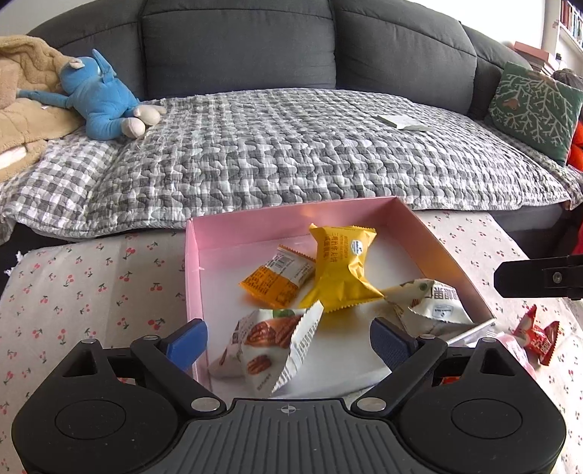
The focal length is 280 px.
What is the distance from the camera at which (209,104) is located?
585 mm

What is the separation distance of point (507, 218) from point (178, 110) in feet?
2.547

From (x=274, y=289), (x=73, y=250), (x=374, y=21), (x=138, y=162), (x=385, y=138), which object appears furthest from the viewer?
(x=374, y=21)

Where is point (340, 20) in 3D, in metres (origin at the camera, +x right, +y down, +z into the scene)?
(0.156, -0.698, 0.703)

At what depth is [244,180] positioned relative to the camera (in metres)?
0.354

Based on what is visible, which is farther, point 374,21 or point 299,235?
point 374,21

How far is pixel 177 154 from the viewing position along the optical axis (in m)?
0.372

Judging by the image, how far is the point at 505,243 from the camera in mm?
367

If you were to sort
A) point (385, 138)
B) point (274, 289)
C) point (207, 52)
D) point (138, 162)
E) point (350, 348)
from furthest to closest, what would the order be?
point (207, 52) > point (385, 138) > point (138, 162) > point (274, 289) > point (350, 348)

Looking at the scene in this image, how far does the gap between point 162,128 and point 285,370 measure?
1.649 feet

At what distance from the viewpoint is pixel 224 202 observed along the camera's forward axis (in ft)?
1.128

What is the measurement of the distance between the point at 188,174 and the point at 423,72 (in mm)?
861

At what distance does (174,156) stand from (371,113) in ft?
1.392

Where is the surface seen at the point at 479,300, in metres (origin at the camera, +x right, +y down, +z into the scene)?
(0.178, 0.057, 0.220)

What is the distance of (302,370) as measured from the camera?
8.24 inches

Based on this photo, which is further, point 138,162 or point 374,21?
point 374,21

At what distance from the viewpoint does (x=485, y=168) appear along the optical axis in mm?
443

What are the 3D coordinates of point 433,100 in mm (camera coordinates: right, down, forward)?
(498, -490, 828)

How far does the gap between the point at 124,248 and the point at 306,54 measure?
2.359 feet

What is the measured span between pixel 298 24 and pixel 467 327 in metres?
0.861

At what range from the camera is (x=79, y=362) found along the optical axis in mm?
69

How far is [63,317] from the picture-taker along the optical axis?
0.729ft
